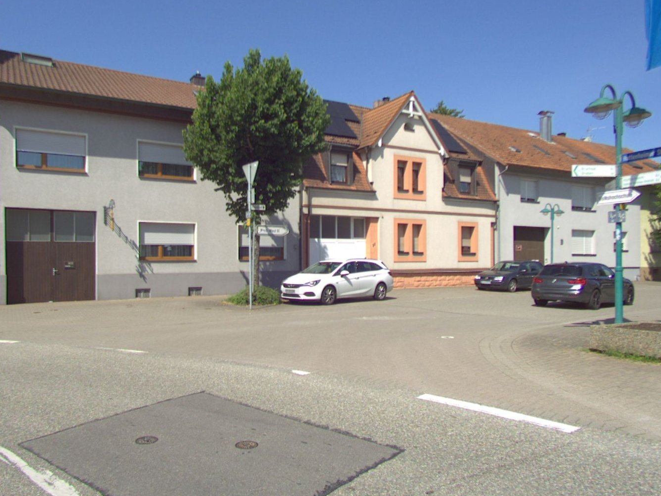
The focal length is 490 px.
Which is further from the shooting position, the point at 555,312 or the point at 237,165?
the point at 237,165

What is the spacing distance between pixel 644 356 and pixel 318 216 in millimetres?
16506

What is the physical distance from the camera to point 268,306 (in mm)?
15205

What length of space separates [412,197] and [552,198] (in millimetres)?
11224

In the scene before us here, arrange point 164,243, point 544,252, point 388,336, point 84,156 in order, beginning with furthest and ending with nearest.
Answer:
point 544,252 → point 164,243 → point 84,156 → point 388,336

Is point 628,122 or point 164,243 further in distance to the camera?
point 164,243

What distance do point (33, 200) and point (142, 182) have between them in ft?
12.4

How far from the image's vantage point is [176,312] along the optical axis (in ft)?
43.9

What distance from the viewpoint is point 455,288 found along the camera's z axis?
2454cm

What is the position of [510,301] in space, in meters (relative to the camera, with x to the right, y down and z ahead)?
(6.11, 1.81, 17.80)

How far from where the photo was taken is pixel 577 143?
40.7 metres

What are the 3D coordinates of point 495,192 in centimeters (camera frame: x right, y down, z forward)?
(899, -296, 2876)

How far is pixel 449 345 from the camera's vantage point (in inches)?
323

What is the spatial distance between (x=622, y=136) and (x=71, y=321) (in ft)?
40.0

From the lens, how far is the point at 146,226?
59.0ft

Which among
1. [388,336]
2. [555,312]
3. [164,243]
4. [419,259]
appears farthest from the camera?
[419,259]

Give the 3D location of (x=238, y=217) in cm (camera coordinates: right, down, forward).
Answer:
(-378, -121, 1997)

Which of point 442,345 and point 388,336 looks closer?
point 442,345

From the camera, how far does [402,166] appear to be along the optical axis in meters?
25.3

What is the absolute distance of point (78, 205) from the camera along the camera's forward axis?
16.5 m

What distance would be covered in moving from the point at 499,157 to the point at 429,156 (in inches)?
196

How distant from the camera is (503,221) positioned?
2911 centimetres

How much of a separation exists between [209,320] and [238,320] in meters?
0.71
